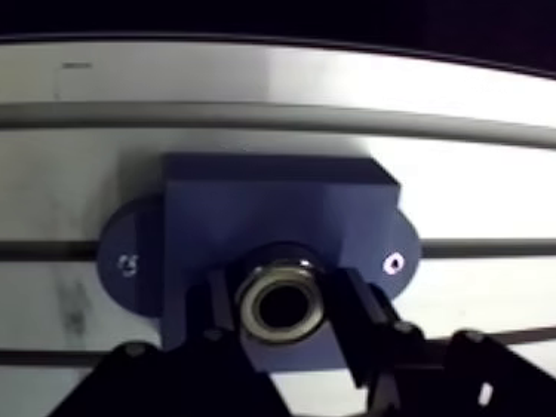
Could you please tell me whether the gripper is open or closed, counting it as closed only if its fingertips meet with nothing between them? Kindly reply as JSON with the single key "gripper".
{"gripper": "open"}

From this vantage point, how far off is pixel (378, 279)?
19.8cm

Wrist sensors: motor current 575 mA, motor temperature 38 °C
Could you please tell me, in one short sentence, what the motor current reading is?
The motor current reading is 575 mA.

What depth would a depth sensor at the camera report for the blue housing at pixel (285, 204)?
17.5cm

Is the bearing at pixel (282, 300) less than 10cm away from where the picture was taken? (Y/N)
N

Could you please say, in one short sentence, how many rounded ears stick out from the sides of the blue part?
Two rounded ears stick out from the sides of the blue part.

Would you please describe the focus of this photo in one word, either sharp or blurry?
Blurry

